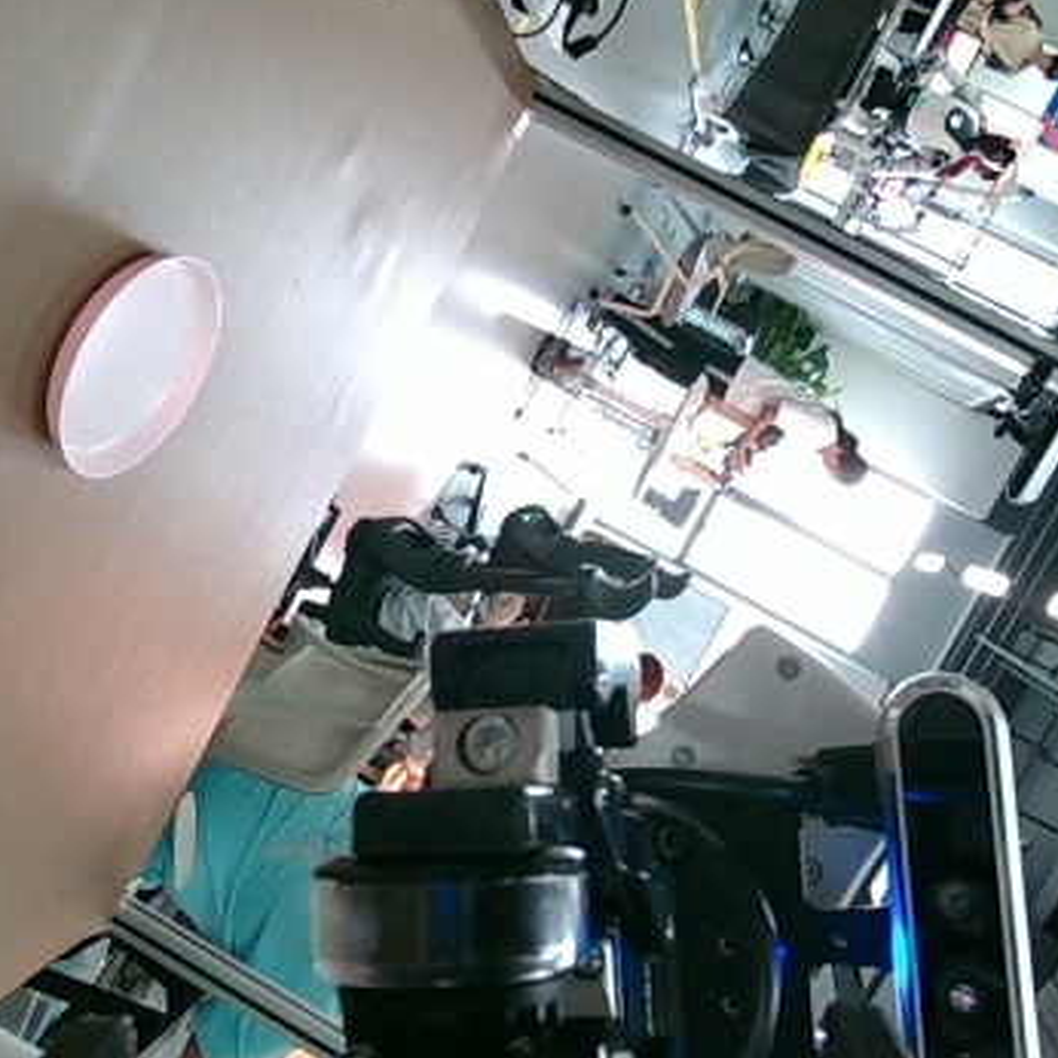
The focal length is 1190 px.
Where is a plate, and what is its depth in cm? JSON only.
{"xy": [136, 356], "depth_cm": 87.5}
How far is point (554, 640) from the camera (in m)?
0.26
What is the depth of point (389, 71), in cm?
104.8
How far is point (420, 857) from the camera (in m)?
0.22
